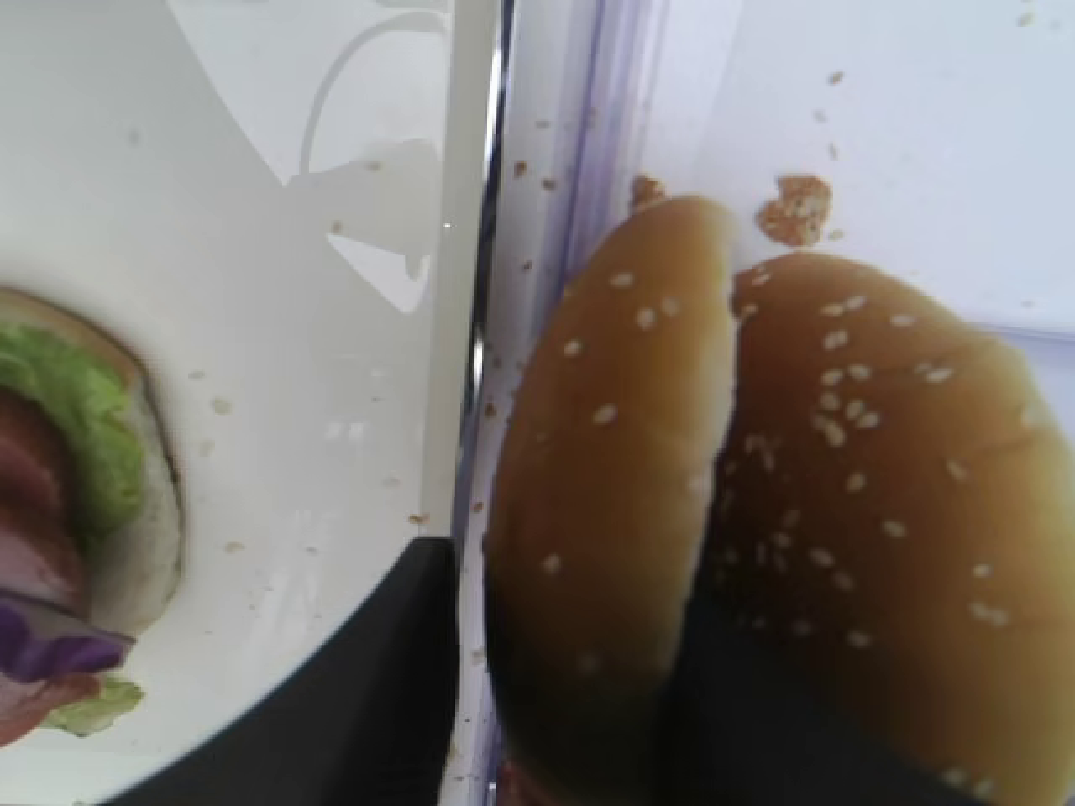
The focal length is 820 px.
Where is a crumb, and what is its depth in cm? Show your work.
Location: (793, 219)
Opposite edges: (782, 242), (807, 176)
Apparent span = √((807 − 782)² + (242 − 176)²) = 71 px
True span ≈ 1.3 cm
Depth = focal length × true span / apparent span = 820 × 1.3 / 71 = 15.0 cm
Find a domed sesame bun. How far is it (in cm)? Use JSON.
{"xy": [894, 511], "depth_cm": 9.5}
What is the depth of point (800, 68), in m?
0.151
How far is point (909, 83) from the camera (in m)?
0.153
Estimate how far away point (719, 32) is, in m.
0.149
